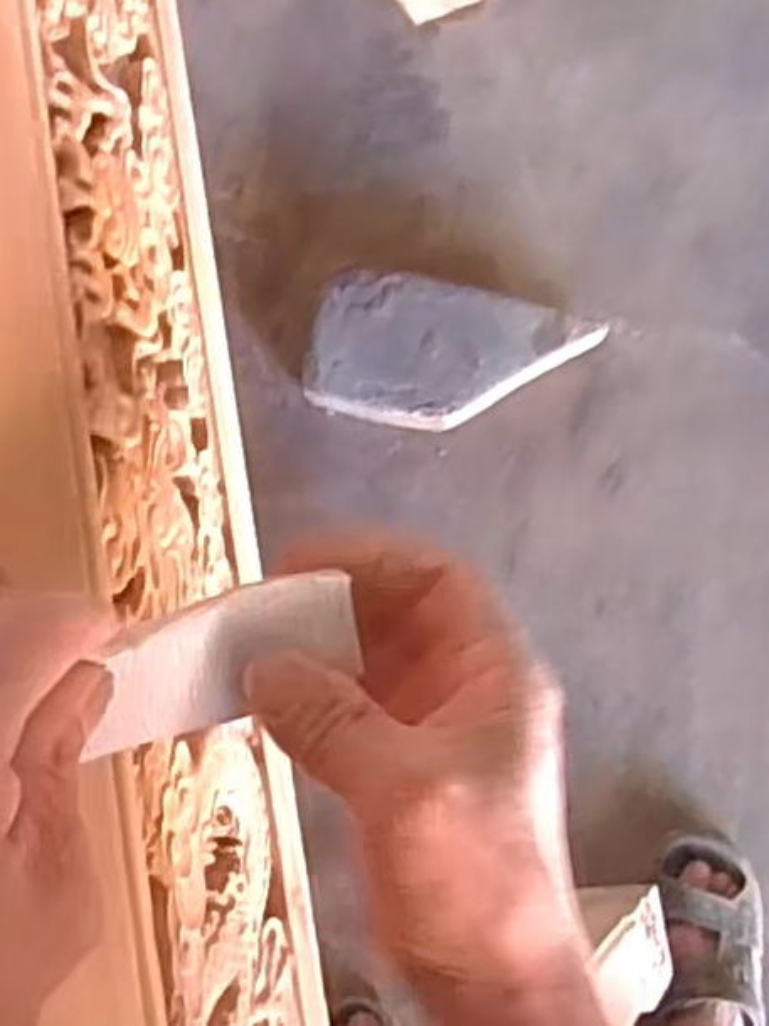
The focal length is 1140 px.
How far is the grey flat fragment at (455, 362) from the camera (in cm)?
118.3
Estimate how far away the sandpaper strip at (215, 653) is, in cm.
32.2
